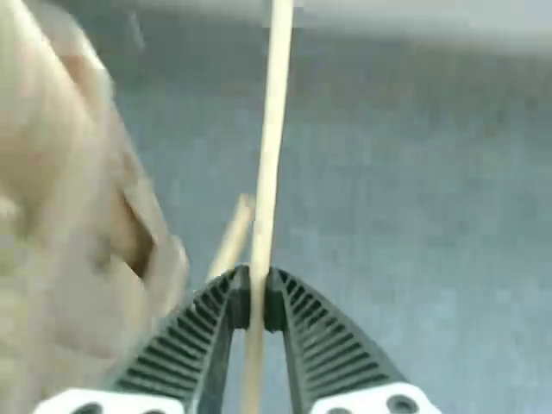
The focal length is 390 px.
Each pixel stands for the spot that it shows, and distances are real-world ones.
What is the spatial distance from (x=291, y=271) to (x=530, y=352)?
0.173 m

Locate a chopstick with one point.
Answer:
[273, 130]

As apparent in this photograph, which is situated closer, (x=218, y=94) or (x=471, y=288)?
(x=471, y=288)

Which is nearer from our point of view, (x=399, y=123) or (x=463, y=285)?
(x=463, y=285)

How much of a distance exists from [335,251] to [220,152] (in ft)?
0.419

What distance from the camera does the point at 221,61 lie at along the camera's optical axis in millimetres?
374

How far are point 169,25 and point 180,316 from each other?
364 millimetres

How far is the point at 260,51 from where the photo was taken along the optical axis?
0.384 m

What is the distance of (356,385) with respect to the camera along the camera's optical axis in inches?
3.18

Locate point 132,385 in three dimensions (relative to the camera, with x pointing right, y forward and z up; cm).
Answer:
(-3.1, 7.9, -3.6)

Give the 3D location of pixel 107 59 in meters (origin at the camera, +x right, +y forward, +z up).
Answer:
(-0.170, 0.371, 0.141)

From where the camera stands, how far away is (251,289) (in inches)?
4.85

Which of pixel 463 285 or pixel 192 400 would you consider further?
pixel 463 285

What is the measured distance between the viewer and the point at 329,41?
1.243 feet

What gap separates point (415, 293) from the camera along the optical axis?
28.4 centimetres

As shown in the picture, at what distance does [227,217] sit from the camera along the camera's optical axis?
0.993ft

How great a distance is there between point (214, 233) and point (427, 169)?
187 millimetres

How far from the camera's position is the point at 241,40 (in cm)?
38.5
